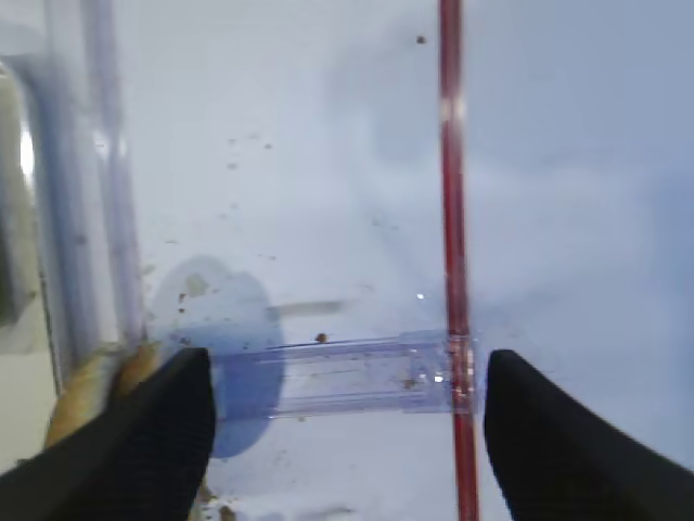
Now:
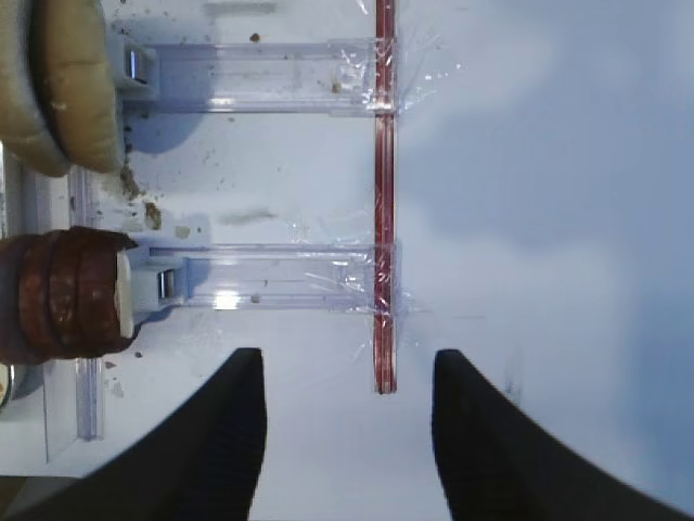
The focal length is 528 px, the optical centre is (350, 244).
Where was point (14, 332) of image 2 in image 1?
out of view
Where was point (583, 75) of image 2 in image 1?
[675, 358]
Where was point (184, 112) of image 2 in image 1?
[253, 416]
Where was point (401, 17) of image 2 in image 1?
[474, 309]
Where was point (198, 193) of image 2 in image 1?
[273, 494]
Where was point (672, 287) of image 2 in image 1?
out of view
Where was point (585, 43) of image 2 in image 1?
[675, 326]
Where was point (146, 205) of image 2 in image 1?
[221, 510]
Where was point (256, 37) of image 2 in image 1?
[322, 337]
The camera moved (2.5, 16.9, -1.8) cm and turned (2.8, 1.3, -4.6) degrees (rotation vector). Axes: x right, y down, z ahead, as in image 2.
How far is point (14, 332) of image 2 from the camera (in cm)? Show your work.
In image 1: out of view, so can't triangulate
Depth ≈ 23.2 cm
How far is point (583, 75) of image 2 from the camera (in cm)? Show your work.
In image 1: (675, 358)
Lens distortion: small
Without the rotation = (675, 358) rotated by (-2.8, -1.3, 4.6) degrees = (652, 409)
Disparity in y = 409 - 75 = 334 px
Pixels from centre = 409 - 244 = 165 px
Depth = (focal length * move down - pixels from centre * move ahead) / disparity = (528 * 16.9 - 165 * (-1.8)) / 334 = (8923.2 - (-297)) / 334 = 9220.2 / 334 = 27.6 cm
